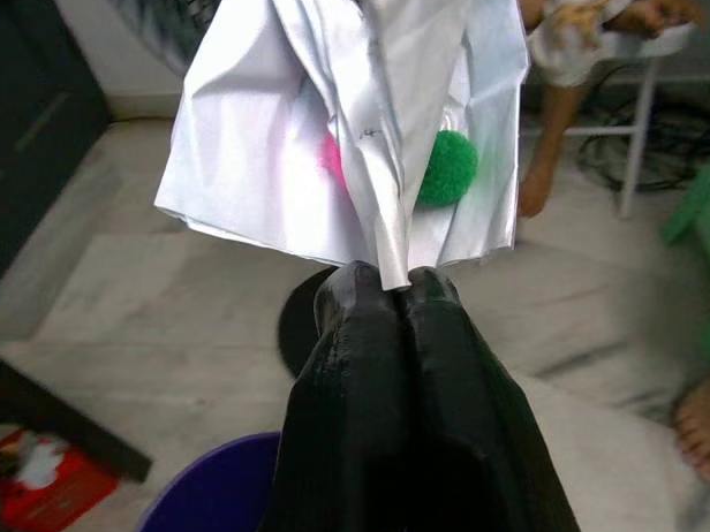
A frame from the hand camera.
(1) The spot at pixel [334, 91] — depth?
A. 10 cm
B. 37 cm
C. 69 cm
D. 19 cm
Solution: A
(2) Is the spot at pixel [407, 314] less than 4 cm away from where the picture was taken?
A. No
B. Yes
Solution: A
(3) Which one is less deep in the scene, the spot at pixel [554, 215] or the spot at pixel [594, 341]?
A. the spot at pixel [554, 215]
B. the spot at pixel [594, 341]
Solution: B
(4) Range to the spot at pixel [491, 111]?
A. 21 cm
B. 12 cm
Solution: B
